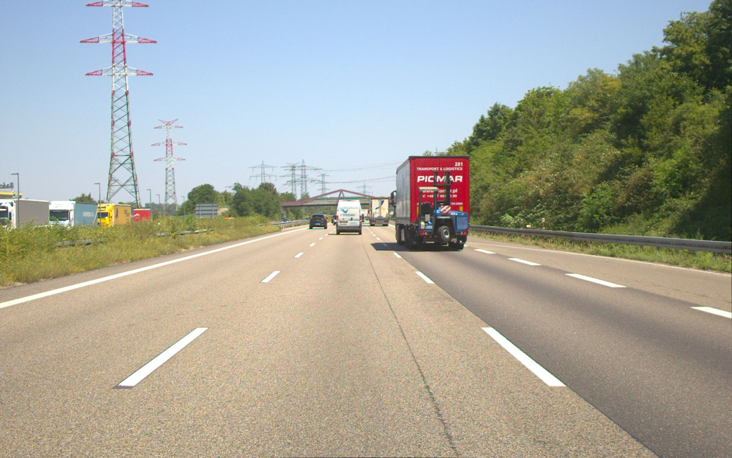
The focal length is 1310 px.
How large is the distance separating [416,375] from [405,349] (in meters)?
2.36

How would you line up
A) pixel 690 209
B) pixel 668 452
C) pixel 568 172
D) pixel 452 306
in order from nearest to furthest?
pixel 668 452 < pixel 452 306 < pixel 690 209 < pixel 568 172

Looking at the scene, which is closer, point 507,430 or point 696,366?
point 507,430

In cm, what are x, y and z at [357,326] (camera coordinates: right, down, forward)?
(-8, 137, 1761)

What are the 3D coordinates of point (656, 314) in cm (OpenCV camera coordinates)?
(442, 135, 1971)

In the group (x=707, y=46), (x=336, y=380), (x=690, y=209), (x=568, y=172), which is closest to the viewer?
(x=336, y=380)

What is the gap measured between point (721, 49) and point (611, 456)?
60.5 metres

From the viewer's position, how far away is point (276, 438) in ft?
28.9

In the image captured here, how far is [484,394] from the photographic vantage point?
36.1 feet

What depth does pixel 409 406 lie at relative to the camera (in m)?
10.4

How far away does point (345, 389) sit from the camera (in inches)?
448

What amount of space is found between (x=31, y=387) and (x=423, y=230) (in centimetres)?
4346

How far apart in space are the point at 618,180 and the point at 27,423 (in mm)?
59333

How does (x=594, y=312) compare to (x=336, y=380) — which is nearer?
(x=336, y=380)

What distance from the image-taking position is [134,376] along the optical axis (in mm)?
12156

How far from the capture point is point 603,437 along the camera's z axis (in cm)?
894

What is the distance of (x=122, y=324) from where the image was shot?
17.8 meters

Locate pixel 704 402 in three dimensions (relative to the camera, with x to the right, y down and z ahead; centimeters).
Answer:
(275, 143, 1057)

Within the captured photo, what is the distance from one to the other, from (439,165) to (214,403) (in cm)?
4462

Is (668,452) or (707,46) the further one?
(707,46)

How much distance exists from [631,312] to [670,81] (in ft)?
151

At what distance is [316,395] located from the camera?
35.8ft

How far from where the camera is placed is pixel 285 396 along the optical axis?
10890 mm
